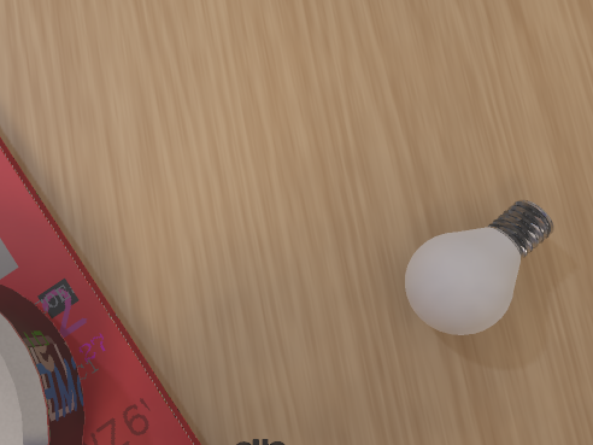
range the book at (13, 246) to the bulb at (474, 270): 13.4 centimeters
the spot at pixel (295, 399) distance from lens: 16.3 centimeters
viewer distance to the bulb at (474, 270): 14.4 centimeters
the spot at pixel (411, 343) distance from viewpoint: 16.9 centimeters
depth at the book at (13, 246): 15.5 centimeters
camera range to the spot at pixel (92, 236): 16.7 centimeters
